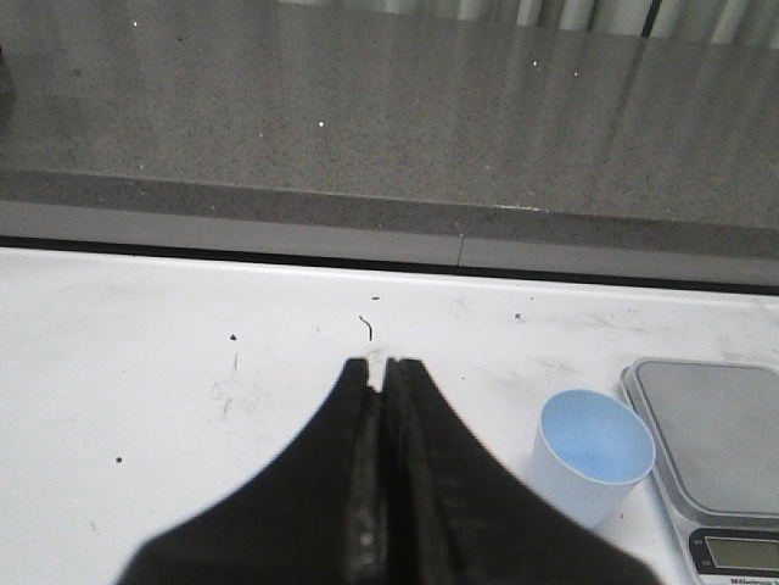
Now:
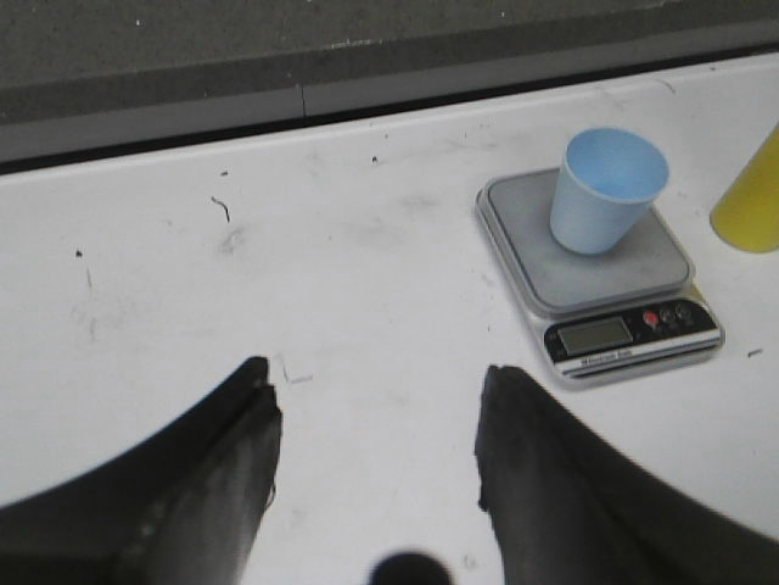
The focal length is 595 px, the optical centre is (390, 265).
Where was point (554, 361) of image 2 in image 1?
[698, 571]
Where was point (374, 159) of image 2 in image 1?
[517, 316]
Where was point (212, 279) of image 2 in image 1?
hidden
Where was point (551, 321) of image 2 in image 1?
[699, 524]
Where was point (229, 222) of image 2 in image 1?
[371, 341]
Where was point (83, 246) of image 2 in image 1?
[238, 332]
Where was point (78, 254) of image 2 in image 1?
[232, 338]
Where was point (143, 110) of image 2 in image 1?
[322, 228]
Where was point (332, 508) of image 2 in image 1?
out of view
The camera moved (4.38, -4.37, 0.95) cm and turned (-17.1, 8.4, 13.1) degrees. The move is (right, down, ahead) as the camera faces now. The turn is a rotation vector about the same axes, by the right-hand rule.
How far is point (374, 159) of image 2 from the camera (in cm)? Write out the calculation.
In image 1: (517, 316)
Lens distortion: small
Corrected for the turn = (517, 316) rotated by (17.1, -8.4, -13.1) degrees = (418, 118)
Parallax in x = 418 - 374 = 44 px
Pixels from centre = 418 - 390 = 28 px
Depth = (focal length · move right - pixels from centre · move ahead) / parallax = (595 · 4.38 - 28 · 0.95) / 44 = (2606.1 - 26.6) / 44 = 2579.5 / 44 = 58.6 cm
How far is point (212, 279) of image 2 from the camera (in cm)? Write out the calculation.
In image 1: hidden, so can't triangulate
Estimated depth ≈ 50.5 cm
